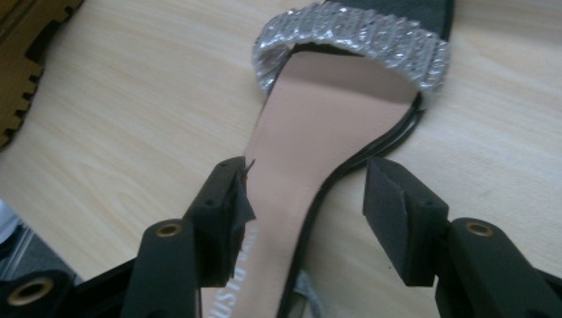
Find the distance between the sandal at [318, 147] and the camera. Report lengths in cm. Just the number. 15.9
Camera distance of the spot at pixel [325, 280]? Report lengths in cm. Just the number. 15.6
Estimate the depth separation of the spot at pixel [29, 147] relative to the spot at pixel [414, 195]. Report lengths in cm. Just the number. 17.9
